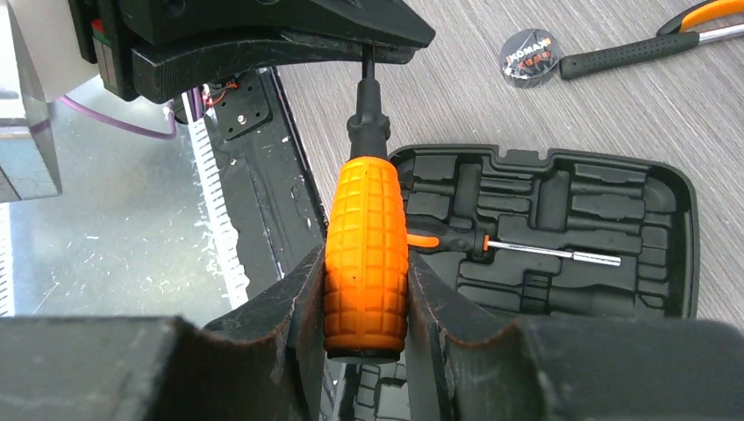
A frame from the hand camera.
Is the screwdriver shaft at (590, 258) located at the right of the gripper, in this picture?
Yes.

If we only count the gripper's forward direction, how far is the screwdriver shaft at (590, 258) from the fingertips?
80 mm.

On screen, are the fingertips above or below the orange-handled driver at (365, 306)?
Above.

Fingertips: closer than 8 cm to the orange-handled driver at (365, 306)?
Yes.

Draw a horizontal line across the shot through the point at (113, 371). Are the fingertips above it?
Yes.

